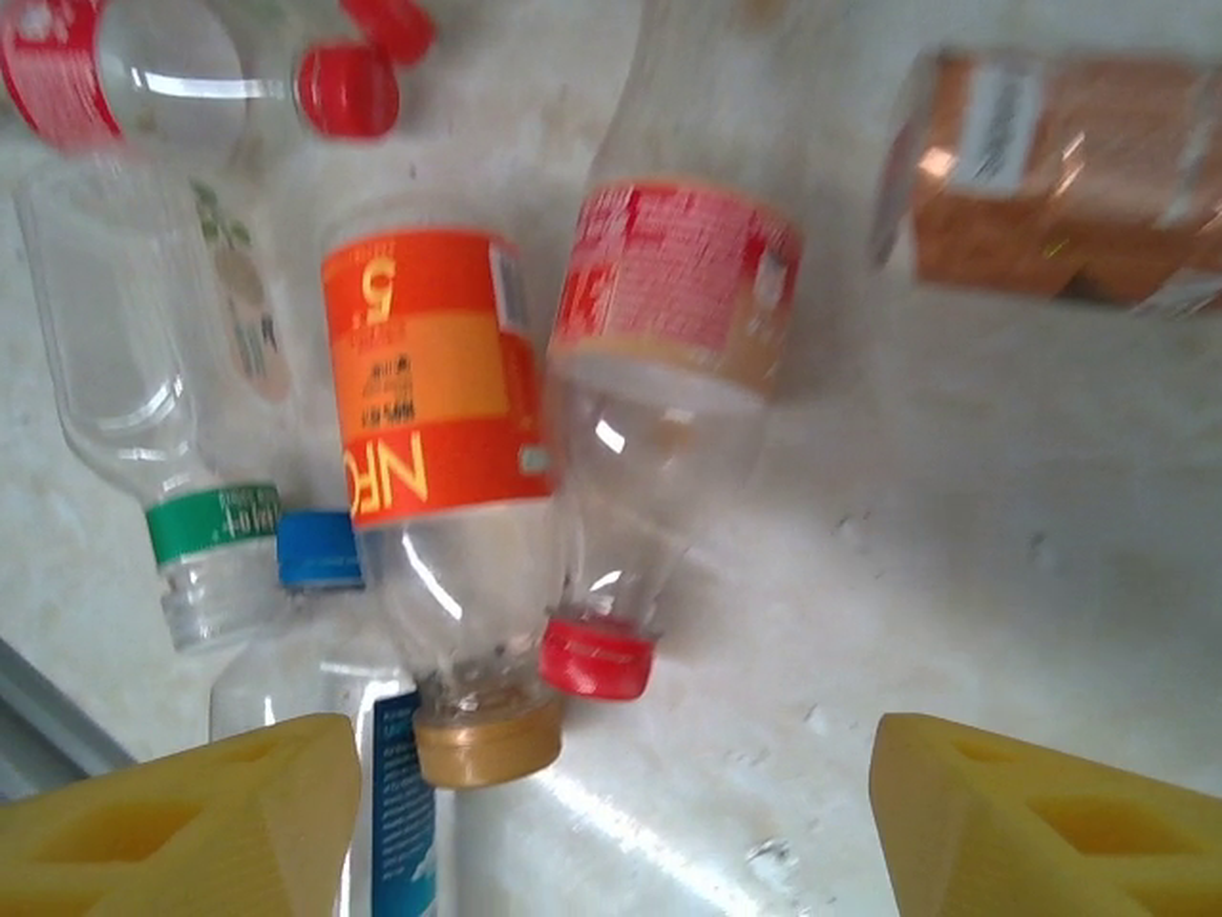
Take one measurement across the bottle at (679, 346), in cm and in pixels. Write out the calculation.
Real span ≈ 5.5 cm
Opposite edges: (558, 319), (773, 368)
Span in pixels = √((773 - 558)² + (368 - 319)²) = 221 px
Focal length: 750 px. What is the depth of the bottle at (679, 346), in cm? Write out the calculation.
Distance = focal length · real span / span in pixels = 750 · 5.5 / 221 = 18.7 cm
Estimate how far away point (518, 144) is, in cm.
26.1
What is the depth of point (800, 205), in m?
0.233
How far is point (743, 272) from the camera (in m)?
0.179
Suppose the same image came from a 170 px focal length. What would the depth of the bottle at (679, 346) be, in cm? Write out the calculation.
Distance = focal length · real span / span in pixels = 170 · 5.5 / 221 = 4.2 cm
